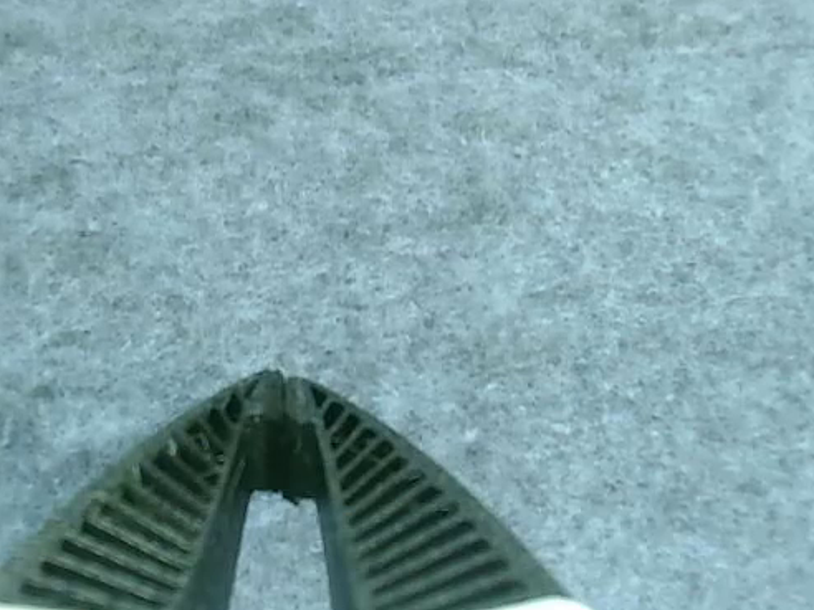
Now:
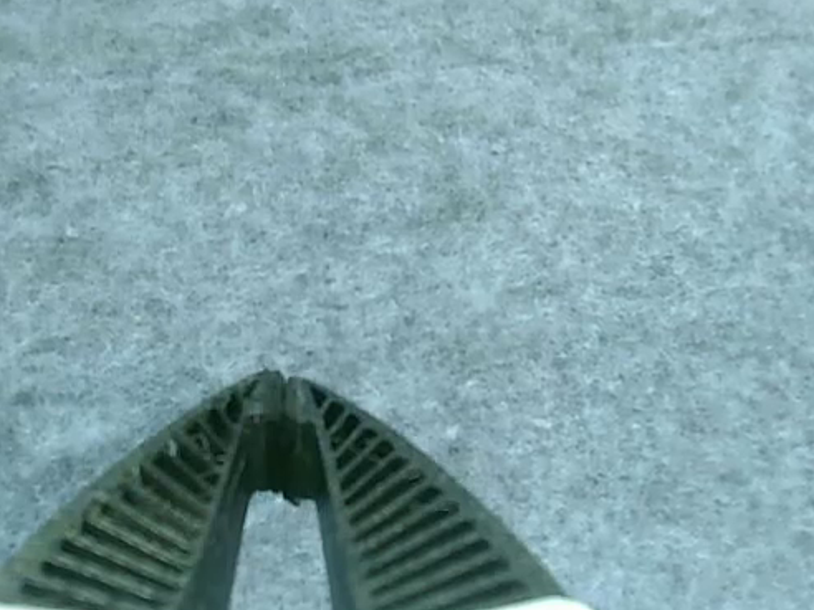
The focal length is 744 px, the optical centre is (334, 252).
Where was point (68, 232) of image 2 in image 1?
[90, 226]
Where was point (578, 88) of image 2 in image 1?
[602, 93]
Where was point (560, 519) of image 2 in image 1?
[576, 525]
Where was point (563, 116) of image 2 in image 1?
[586, 121]
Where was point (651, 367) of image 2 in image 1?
[670, 375]
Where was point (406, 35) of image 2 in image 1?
[430, 36]
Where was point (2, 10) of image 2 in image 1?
[28, 3]
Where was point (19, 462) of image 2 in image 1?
[38, 454]
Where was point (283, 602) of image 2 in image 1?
[299, 601]
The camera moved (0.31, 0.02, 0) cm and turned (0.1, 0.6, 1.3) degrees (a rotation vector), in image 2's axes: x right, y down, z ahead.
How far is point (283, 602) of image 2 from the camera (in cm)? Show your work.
In image 1: (299, 601)
Lens distortion: small
Without the rotation = (299, 601) rotated by (-0.1, -0.6, -1.3) degrees = (299, 604)
Shift in x = 299 - 283 = 16 px
Pixels from centre = 299 - 334 = -35 px
Depth = (focal length * move right - pixels from centre * move ahead) / shift = (744 * 0.31 - (-35) * 0) / 16 = (230.64 - 0) / 16 = 230.64 / 16 = 14.4 cm
